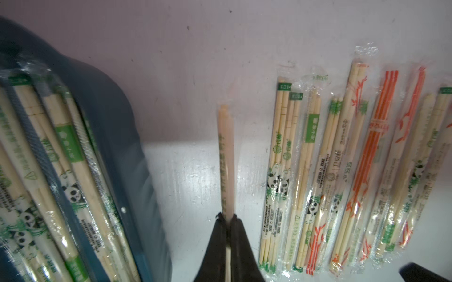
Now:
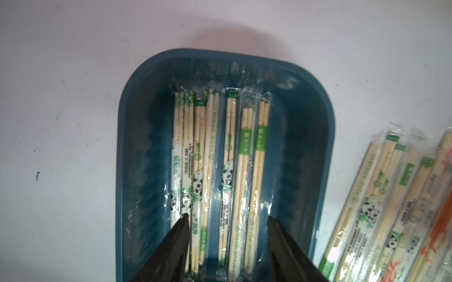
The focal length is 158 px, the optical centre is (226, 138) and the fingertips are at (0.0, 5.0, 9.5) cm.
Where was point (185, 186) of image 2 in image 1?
[11, 222]
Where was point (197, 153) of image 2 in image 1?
[3, 177]
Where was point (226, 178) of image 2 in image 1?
[71, 195]
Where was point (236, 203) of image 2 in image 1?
[99, 220]
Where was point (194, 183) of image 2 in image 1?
[21, 216]
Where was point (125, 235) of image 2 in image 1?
out of view
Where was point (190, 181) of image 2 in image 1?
[16, 214]
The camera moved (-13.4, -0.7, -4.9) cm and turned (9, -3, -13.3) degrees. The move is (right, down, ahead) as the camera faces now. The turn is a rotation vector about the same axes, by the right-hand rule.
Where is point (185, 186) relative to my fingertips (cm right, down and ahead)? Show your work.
In image 1: (11, 222)
Lens distortion: small
Corrected for the turn = (11, 222) rotated by (-9, 3, 13.3) degrees = (3, 196)
Disparity in x = 3 − 185 = -182 px
Pixels from centre = 3 − 226 = -223 px
Depth = (focal length × move right − pixels from centre × move ahead) / disparity = (158 × (-13.4) − (-223) × (-4.9)) / (-182) = (-2117.2 − 1092.7) / (-182) = -3209.9 / (-182) = 17.6 cm
Right of the camera ≈ -4.5 cm
Down from the camera ≈ 5.0 cm
Offset = (right, down, depth) − fingertips = (-4.5, 5.0, 17.6) − (0.0, 5.0, 9.5) = (-4.5, 0.0, 8.1) cm
Between the fingers? no
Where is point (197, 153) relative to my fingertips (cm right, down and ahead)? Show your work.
In image 1: (3, 177)
Lens distortion: small
Corrected for the turn = (3, 177) rotated by (-9, 3, 13.3) degrees = (16, 150)
Disparity in x = 16 − 197 = -181 px
Pixels from centre = 16 − 226 = -210 px
Depth = (focal length × move right − pixels from centre × move ahead) / disparity = (158 × (-13.4) − (-210) × (-4.9)) / (-181) = (-2117.2 − 1029) / (-181) = -3146.2 / (-181) = 17.4 cm
Right of the camera ≈ -3.2 cm
Down from the camera ≈ 1.5 cm
Offset = (right, down, depth) − fingertips = (-3.2, 1.5, 17.4) − (0.0, 5.0, 9.5) = (-3.2, -3.5, 7.9) cm
Between the fingers? no
